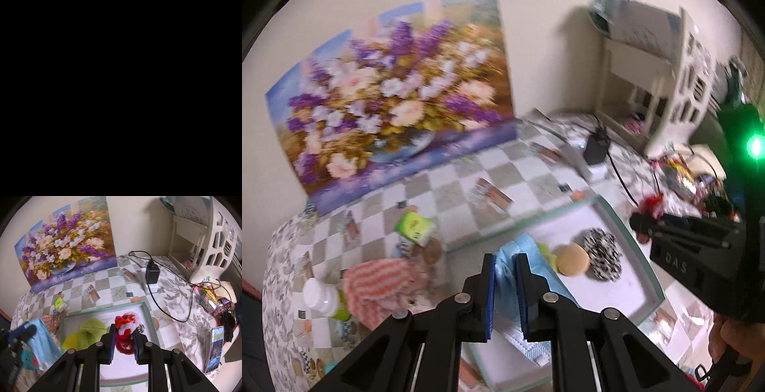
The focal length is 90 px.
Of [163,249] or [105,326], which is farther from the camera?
[163,249]

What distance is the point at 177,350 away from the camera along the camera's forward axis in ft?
0.21

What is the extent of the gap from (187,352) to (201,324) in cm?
12.5

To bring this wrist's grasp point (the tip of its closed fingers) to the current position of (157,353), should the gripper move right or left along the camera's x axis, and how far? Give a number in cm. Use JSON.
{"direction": "right", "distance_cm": 2.8}

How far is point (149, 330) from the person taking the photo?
260 mm

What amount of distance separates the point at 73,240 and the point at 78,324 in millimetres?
366

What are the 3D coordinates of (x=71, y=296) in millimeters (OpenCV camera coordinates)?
(-224, -27, 366)

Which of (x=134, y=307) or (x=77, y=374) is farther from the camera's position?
(x=134, y=307)

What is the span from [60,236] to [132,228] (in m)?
0.36

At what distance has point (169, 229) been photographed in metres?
0.37

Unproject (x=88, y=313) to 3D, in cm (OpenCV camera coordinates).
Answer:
(-11.2, 3.8, 29.2)

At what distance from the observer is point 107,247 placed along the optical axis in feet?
1.22

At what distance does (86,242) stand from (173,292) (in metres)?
0.43

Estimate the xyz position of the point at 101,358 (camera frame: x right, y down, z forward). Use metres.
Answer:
(-0.017, 0.046, 0.065)

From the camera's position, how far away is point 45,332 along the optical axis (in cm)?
10.4

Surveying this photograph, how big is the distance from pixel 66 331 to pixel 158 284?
0.40 m

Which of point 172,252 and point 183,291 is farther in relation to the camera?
point 172,252

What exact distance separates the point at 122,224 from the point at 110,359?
519 mm

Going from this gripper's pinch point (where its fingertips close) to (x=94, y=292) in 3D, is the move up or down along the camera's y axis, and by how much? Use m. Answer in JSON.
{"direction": "up", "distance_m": 0.076}

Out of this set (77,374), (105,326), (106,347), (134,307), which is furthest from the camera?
(134,307)

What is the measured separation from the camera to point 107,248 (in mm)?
372

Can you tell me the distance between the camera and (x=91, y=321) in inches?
10.91

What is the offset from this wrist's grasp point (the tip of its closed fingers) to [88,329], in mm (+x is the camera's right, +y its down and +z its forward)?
(-90, 35, 91)

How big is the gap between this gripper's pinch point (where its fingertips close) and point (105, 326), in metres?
0.16

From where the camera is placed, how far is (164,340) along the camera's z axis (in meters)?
0.24

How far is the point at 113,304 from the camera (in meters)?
0.33

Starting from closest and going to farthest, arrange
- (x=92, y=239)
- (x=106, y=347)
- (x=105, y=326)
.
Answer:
(x=106, y=347) < (x=105, y=326) < (x=92, y=239)
